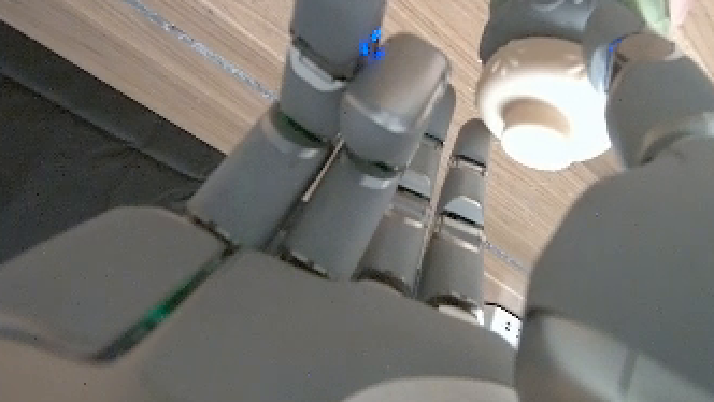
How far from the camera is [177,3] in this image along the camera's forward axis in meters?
0.406

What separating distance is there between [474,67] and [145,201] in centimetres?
50.1

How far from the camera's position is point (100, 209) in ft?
2.103

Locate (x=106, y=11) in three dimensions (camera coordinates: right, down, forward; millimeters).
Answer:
(-229, -165, 475)

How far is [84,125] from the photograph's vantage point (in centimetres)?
63.9

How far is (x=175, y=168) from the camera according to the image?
26.96 inches

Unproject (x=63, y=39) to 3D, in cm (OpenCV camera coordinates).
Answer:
(-32.5, -17.1, 58.4)

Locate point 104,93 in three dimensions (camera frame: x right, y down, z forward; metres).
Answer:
(-0.314, -0.128, 0.652)

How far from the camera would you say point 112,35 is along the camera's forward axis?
0.518m

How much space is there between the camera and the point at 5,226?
593 millimetres

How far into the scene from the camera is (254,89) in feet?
1.607

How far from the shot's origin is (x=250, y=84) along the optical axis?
0.485 metres

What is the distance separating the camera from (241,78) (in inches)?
18.87

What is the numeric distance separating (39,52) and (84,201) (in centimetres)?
17.2
